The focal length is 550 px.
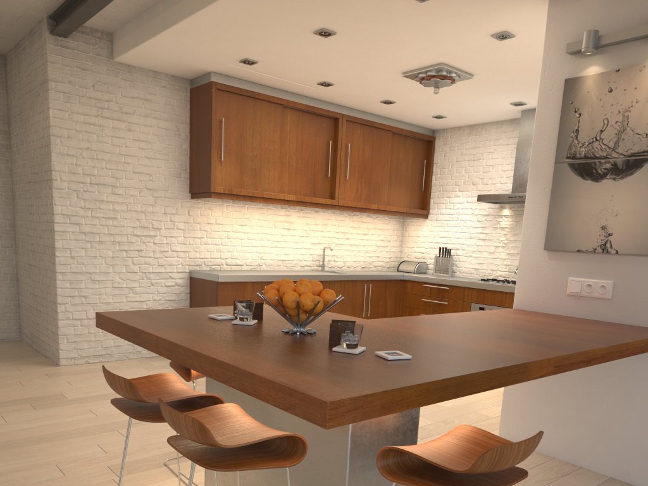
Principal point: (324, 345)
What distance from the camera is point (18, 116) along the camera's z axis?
18.4 feet

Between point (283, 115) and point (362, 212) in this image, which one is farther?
point (362, 212)

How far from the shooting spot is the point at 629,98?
303 cm

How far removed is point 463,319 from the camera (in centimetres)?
299

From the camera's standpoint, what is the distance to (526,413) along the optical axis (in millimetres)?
3687

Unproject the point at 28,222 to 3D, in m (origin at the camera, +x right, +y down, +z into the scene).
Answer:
(-3.01, -1.26, 5.63)

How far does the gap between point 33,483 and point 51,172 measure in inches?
125

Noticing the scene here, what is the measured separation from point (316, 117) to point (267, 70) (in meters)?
1.13

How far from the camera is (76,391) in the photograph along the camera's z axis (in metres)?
4.47

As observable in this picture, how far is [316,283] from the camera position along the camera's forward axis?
229 centimetres

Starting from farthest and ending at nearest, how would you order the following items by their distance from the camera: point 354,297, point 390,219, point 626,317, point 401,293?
1. point 390,219
2. point 401,293
3. point 354,297
4. point 626,317

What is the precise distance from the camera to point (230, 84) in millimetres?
5364

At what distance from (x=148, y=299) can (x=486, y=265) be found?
13.4 feet

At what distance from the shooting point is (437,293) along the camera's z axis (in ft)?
22.3

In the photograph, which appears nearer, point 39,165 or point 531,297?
point 531,297

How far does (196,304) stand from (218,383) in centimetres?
342

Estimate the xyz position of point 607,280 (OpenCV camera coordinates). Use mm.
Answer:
(1653, -380, 3213)

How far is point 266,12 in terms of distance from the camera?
3.78m

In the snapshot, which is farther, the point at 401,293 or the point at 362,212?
the point at 401,293

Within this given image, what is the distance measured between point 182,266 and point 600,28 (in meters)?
4.19

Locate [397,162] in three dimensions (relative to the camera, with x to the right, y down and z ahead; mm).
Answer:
(937, -2353, 7072)

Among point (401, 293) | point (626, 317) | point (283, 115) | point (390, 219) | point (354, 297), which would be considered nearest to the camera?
point (626, 317)

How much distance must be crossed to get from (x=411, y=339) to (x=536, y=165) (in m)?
1.90
